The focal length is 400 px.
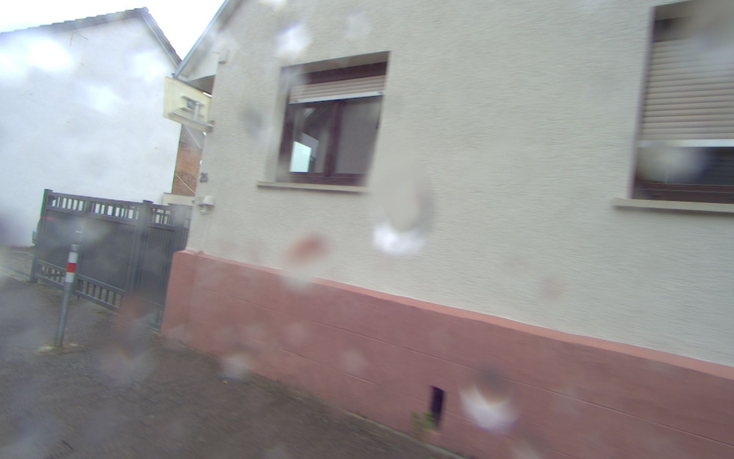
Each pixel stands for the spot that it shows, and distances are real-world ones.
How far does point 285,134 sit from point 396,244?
2.11 metres

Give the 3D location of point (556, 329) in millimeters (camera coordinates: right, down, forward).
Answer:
(1358, 689, 2881)

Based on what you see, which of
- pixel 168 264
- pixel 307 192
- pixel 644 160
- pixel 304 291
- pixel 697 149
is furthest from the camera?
pixel 168 264

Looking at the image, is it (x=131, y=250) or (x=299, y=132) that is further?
(x=131, y=250)

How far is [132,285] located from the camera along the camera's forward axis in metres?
5.72

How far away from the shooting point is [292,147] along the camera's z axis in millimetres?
4902

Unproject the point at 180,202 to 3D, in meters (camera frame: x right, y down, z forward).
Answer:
(-7.43, -1.05, 16.09)

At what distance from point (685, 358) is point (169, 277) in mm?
5276

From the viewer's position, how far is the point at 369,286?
3.73 meters

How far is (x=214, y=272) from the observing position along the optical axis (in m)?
4.77

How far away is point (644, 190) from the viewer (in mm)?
2878

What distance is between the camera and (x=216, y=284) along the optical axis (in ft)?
15.5

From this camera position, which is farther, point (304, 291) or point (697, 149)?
point (304, 291)

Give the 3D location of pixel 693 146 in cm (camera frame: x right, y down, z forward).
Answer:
(220, -54, 277)

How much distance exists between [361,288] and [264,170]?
1894 mm

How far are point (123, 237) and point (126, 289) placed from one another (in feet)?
2.60

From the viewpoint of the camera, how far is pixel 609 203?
9.31 ft

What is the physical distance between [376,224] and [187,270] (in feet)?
8.89

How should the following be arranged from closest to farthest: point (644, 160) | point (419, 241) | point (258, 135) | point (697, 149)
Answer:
1. point (697, 149)
2. point (644, 160)
3. point (419, 241)
4. point (258, 135)

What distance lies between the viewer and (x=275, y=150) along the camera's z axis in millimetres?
4833

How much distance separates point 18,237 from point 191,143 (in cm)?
845

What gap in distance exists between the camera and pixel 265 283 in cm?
428
